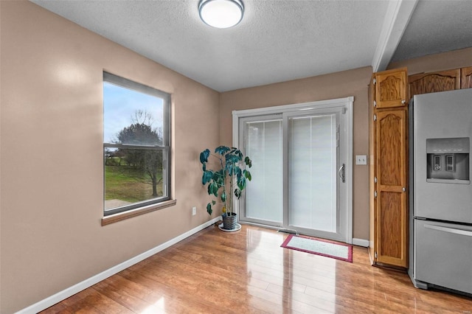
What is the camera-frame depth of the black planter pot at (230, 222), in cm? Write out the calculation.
Opposite edges: (229, 212), (229, 230)
Real size parallel to the image plane ≈ 29.8 cm
Size in pixels = 230 − 212 = 18 px
Focal length ≈ 220 px
Depth = focal length × real size / size in pixels = 220 × 29.8 / 18 = 364.2 cm
